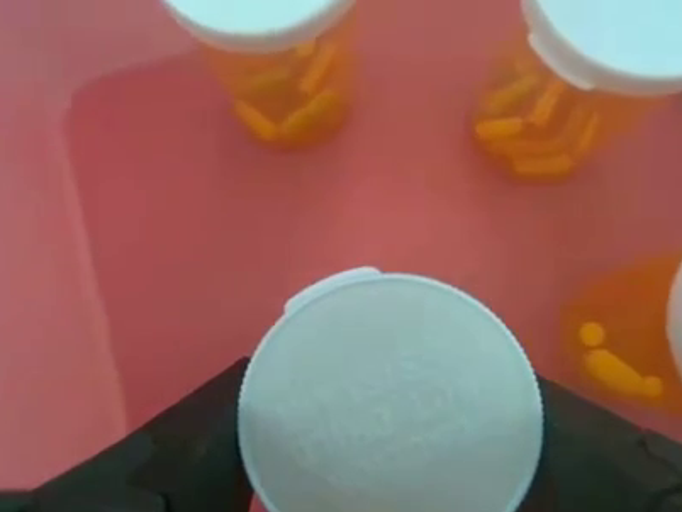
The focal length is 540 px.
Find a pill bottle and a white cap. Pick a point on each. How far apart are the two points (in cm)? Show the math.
Pill bottle: pixel (604, 56), depth ≈ 10.4 cm
White cap: pixel (392, 399), depth ≈ 8.1 cm
Gap across the image ≈ 7.7 cm
Depth gap = 10.4 − 8.1 = 2.3 cm
Straight-line distance = √(gap across the image² + depth gap²) = √(7.7² + 2.3²) = 8.0 cm
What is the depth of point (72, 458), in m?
0.164
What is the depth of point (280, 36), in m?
0.107
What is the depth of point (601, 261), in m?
0.160
